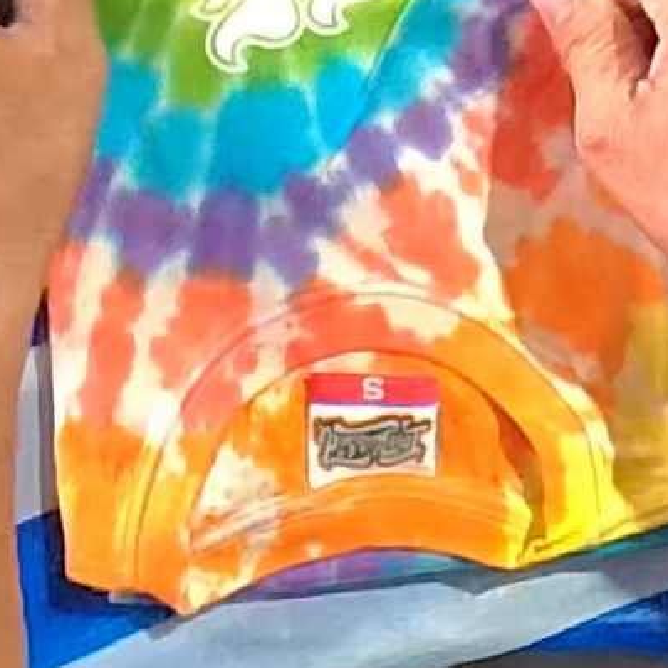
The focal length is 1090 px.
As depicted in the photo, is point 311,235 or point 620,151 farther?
point 311,235

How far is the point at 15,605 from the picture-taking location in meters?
0.35

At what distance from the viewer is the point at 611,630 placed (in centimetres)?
41.2

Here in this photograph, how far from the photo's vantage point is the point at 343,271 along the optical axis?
1.339ft

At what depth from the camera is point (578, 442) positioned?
397 mm

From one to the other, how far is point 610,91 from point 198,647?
10.18 inches

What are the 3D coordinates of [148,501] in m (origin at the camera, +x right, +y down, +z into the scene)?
(-0.070, 0.063, 0.415)

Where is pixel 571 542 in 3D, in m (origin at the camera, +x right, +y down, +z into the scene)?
(0.088, 0.078, 0.401)

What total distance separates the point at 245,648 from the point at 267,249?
15.6cm

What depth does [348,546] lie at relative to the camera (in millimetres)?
415

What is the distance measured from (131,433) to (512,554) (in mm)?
151

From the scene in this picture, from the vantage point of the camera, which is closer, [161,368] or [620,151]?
[620,151]

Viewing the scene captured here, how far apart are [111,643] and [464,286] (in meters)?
0.20

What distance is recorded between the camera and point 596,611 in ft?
1.37

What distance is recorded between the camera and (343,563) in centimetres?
41.8

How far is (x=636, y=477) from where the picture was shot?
1.313ft

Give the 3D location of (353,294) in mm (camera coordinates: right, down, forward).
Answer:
(7, -15, 408)

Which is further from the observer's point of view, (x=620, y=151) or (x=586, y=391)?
(x=586, y=391)

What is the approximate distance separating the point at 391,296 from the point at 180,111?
10.6cm

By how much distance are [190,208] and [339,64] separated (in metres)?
0.08

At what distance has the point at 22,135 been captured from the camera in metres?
0.34
